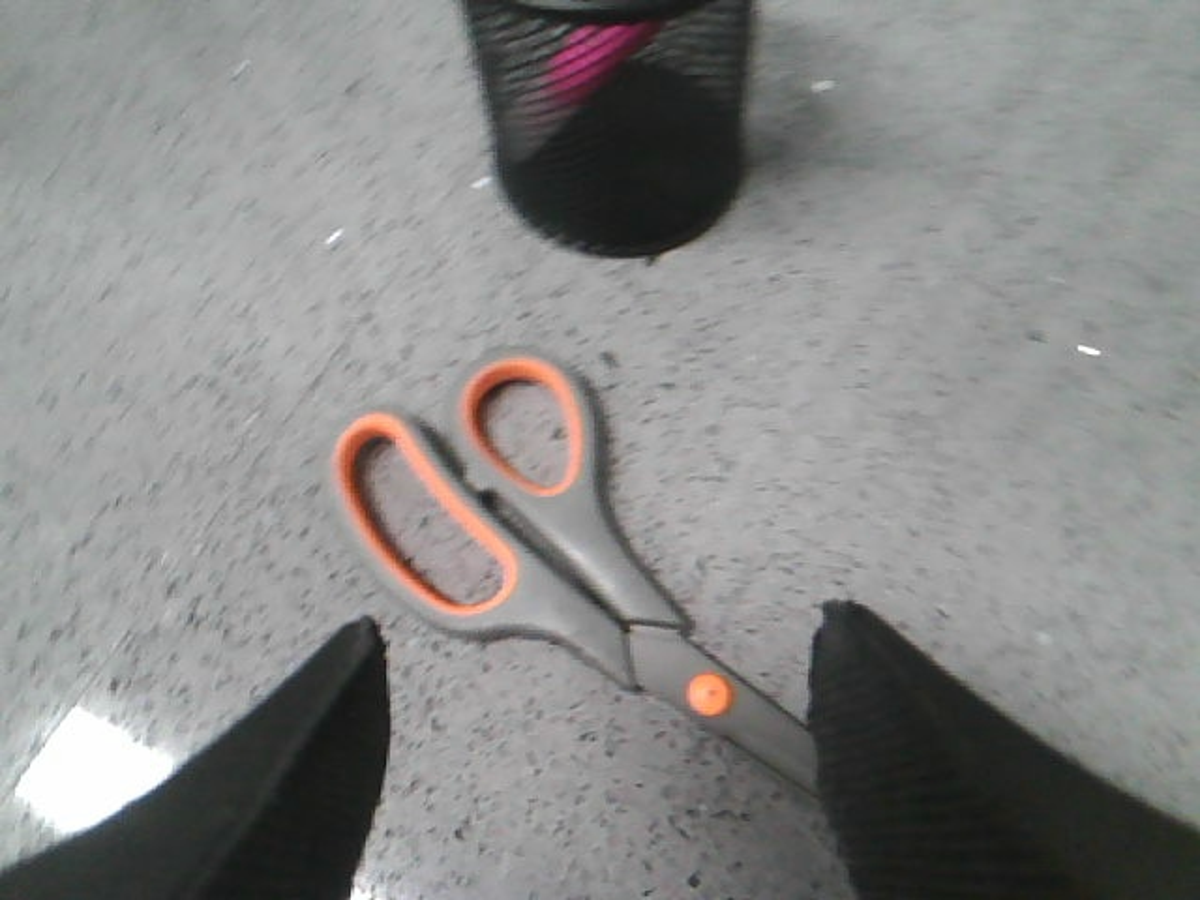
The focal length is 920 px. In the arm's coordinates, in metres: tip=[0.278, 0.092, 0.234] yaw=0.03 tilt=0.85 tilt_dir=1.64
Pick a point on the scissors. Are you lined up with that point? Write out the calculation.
Scissors: at (606, 614)
Spot straight below the gripper: (641, 794)
Gap right in the picture ≈ -0.006 m
Gap up in the picture ≈ 0.041 m
Picture right, in the arm's axes = (cos(yaw), sin(yaw)) = (cos(0.03), sin(0.03)) = (1.000, 0.030)
Picture up, in the arm's axes = (-sin(yaw), cos(yaw)) = (-0.030, 1.000)
Move = gap right · picture right + gap up · picture up = -0.006 · (1.000, 0.030) + 0.041 · (-0.030, 1.000) = (-0.007, 0.041) m
Goal = tip + move = (0.278, 0.092) + (-0.007, 0.041) = (0.271, 0.133) m
Length of the move = √((-0.007)² + 0.041²) = 0.042 m
Lined up (within 0.02 m)? 0.042 ≥ 0.02, so no
